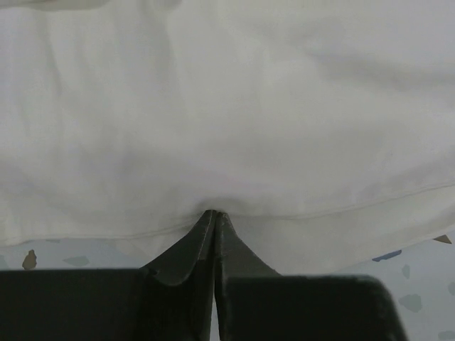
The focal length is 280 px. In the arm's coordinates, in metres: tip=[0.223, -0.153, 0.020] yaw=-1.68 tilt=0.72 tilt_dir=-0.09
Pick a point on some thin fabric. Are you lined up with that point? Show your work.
Thin fabric: at (296, 116)
Going straight down, the gripper lands at: (217, 213)
Offset right in the image ≈ 0.043 m
Offset up in the image ≈ 0.054 m
Image right, in the arm's axes = (cos(yaw), sin(yaw)) = (cos(-1.68), sin(-1.68)) = (-0.109, -0.994)
Image up, in the arm's axes = (-sin(yaw), cos(yaw)) = (0.994, -0.109)
Move = offset right × image right + offset up × image up = 0.043 × (-0.109, -0.994) + 0.054 × (0.994, -0.109) = (0.049, -0.049) m
Goal = tip + move = (0.223, -0.153) + (0.049, -0.049) = (0.272, -0.202) m
Length of the move = √(0.049² + (-0.049)²) = 0.069 m
Lined up (within 0.02 m)? 0.069 ≥ 0.02, so no
